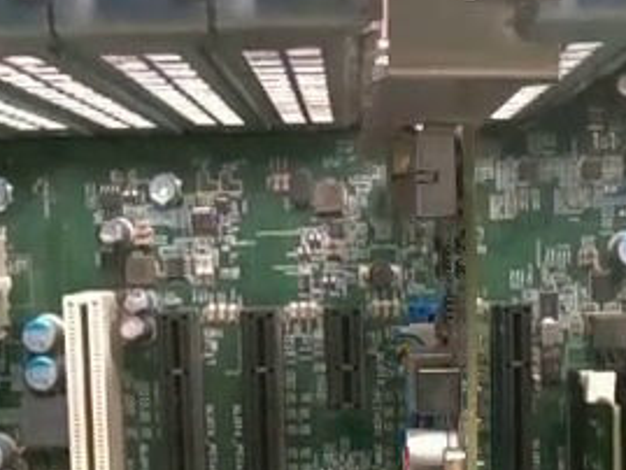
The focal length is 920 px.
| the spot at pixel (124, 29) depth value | 0.12 m |
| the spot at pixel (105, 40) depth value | 0.13 m |
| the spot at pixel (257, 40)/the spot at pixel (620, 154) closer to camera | The spot at pixel (257, 40) |
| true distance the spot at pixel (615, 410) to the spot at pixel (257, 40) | 0.12 m |
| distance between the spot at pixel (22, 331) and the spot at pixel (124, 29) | 0.13 m |
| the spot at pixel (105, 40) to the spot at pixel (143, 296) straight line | 0.10 m |
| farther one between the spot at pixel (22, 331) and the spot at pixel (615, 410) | The spot at pixel (22, 331) |
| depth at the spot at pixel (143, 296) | 0.22 m |
